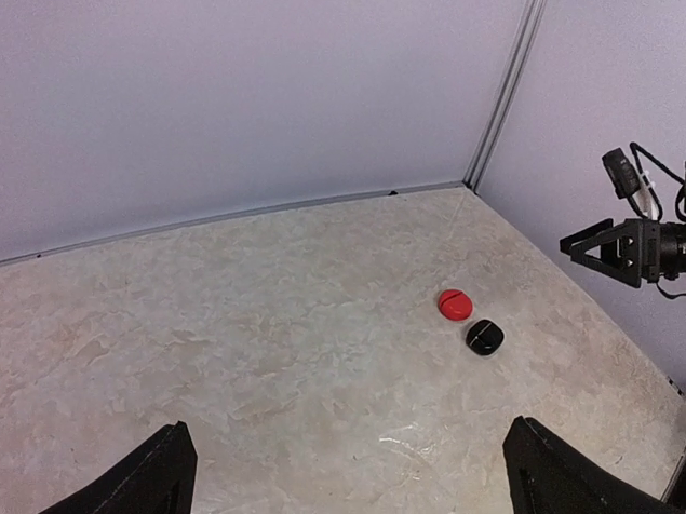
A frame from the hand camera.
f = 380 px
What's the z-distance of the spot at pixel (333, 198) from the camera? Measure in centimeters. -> around 71.3 cm
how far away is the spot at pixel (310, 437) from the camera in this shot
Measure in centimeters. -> around 34.6 cm
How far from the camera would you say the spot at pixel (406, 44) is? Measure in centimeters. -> around 57.3 cm
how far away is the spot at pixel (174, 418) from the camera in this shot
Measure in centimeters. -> around 32.9 cm
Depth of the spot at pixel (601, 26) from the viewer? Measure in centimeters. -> around 52.3 cm
